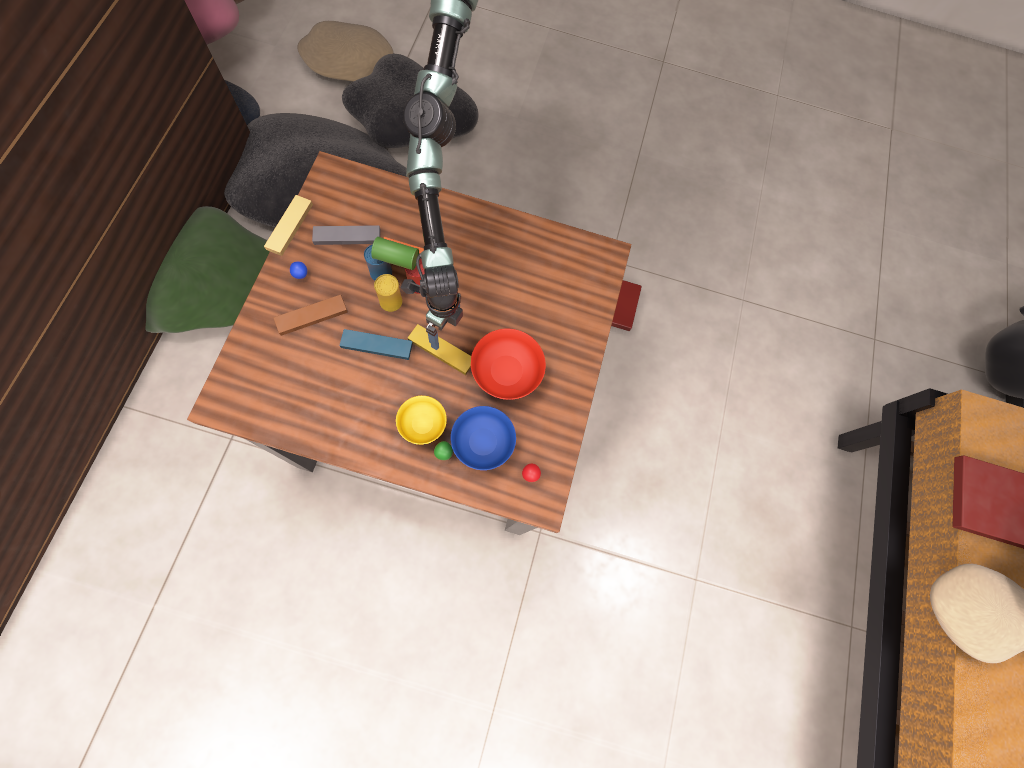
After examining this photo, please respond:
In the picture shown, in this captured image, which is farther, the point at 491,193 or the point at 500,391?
the point at 491,193

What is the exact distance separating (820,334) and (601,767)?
190.1 cm

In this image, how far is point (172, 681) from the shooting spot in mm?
1804

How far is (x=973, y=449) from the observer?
163.5 cm

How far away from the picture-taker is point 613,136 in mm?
2623

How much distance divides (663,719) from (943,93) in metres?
3.339

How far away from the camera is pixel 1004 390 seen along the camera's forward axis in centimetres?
225.7

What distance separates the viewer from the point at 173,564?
1909 mm

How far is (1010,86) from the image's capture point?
2943mm

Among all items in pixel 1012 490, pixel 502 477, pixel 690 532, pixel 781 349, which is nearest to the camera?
pixel 502 477

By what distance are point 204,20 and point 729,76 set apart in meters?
2.396

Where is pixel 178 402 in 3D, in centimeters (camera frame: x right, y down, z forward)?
(-125.6, 7.0, 207.7)

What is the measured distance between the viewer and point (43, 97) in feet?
4.654

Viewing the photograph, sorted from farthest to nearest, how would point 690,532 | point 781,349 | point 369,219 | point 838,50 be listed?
point 838,50 → point 781,349 → point 690,532 → point 369,219

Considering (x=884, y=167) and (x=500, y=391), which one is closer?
(x=500, y=391)

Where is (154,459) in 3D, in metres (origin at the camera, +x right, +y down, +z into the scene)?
(-1.301, 0.275, 2.008)

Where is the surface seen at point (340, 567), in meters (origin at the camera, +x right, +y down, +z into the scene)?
(-0.606, 0.649, 1.951)

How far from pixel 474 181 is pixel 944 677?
2.373m

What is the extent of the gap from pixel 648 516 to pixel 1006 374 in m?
1.567

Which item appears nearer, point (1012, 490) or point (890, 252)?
point (1012, 490)

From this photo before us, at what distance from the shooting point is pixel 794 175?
2.643m

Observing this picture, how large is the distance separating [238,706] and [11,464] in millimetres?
1022

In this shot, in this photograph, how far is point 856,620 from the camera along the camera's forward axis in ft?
6.703
